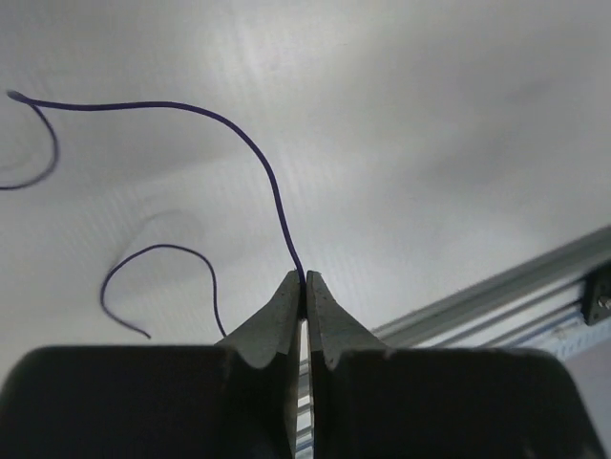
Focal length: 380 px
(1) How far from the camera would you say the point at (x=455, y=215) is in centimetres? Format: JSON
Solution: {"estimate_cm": 27.8}
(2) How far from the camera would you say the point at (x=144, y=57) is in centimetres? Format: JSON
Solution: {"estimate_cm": 17.7}
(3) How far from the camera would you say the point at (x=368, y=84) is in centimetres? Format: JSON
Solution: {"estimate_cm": 21.4}
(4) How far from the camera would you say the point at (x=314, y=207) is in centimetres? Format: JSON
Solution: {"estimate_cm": 24.0}
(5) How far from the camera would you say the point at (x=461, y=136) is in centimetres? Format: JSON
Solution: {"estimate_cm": 24.7}
